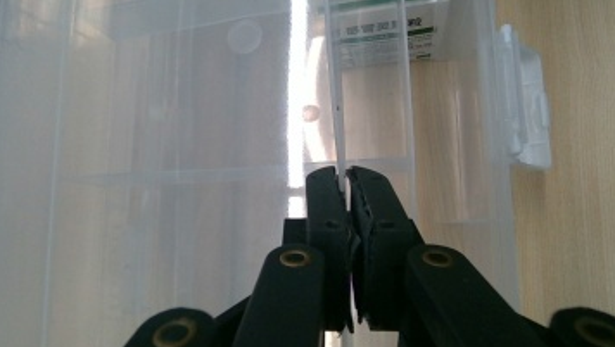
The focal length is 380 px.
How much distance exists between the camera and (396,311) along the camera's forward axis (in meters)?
0.083

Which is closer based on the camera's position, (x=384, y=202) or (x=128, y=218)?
(x=384, y=202)

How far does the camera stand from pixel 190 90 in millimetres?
207

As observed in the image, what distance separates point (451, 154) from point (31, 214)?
277 millimetres

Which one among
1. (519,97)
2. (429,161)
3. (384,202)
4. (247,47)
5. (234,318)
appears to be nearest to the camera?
(234,318)

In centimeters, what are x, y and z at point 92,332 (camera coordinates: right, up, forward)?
(-12.3, -9.1, 21.1)

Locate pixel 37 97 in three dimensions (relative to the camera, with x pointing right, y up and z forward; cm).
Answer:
(-17.0, 4.8, 23.1)

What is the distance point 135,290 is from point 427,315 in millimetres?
187

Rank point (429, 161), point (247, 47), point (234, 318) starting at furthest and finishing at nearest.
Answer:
point (429, 161) → point (247, 47) → point (234, 318)

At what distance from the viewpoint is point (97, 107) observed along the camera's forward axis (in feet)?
0.730

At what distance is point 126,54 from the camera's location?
0.729ft

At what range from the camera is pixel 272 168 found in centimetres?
18.8

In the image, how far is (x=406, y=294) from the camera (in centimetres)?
7.5

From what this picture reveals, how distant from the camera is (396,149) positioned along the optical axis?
27.5 centimetres

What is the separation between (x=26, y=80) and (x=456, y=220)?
298 mm

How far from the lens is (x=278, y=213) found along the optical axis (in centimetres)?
18.4

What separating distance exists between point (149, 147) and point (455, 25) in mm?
196

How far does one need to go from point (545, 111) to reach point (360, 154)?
120 millimetres

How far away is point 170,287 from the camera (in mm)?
198

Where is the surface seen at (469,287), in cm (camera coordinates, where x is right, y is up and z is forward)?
(2.8, -2.0, 6.5)

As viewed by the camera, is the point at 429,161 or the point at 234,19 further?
the point at 429,161

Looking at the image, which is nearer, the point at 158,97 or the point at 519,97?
the point at 519,97

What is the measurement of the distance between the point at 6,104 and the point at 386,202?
0.260 metres
